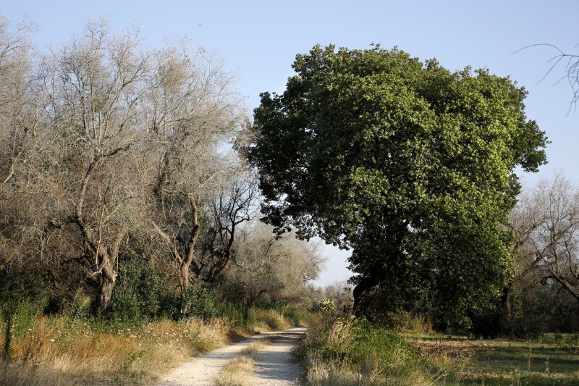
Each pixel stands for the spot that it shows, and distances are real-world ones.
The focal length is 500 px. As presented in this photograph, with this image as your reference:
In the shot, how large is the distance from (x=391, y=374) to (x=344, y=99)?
12104mm

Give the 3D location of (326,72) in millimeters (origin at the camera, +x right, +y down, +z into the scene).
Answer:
(1704, -5491, 22828)

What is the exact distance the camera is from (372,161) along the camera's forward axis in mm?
19578

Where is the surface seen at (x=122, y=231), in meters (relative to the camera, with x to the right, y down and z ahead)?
(-5.88, 1.35, 17.61)

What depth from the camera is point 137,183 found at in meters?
18.0

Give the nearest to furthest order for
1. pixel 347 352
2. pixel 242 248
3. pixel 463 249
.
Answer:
1. pixel 347 352
2. pixel 463 249
3. pixel 242 248

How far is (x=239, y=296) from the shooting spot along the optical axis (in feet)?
136

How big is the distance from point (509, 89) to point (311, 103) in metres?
9.61

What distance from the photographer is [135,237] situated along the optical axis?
1986 cm

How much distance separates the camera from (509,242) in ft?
66.1

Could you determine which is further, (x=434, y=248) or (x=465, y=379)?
(x=434, y=248)

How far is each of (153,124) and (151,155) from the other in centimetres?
201

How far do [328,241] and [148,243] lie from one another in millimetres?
7646

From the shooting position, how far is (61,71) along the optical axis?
1897 centimetres

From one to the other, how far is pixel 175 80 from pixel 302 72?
756 centimetres

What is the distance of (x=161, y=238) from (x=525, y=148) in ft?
57.1

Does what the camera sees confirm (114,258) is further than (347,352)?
Yes

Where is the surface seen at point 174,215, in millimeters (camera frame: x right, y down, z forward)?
(-5372, 1051, 23391)

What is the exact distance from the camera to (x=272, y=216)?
27.4 meters

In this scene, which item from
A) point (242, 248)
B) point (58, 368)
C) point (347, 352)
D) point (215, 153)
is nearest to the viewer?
point (58, 368)

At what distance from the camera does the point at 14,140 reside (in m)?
17.3

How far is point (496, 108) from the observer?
1997cm

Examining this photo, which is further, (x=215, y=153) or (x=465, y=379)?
(x=215, y=153)
